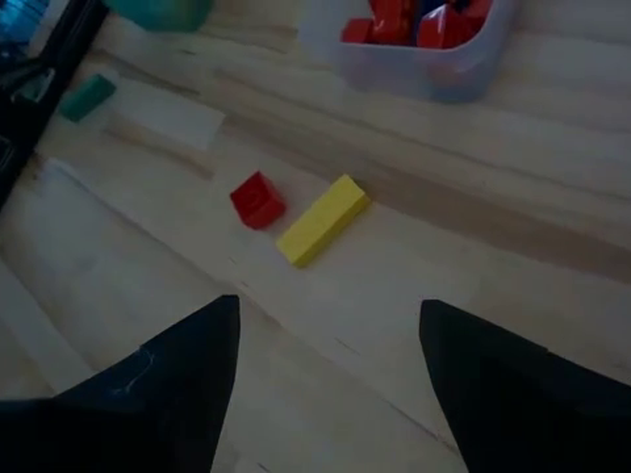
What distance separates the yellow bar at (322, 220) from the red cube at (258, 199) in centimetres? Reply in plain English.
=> That's roughly 5.7 centimeters.
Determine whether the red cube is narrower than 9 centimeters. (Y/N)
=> Y
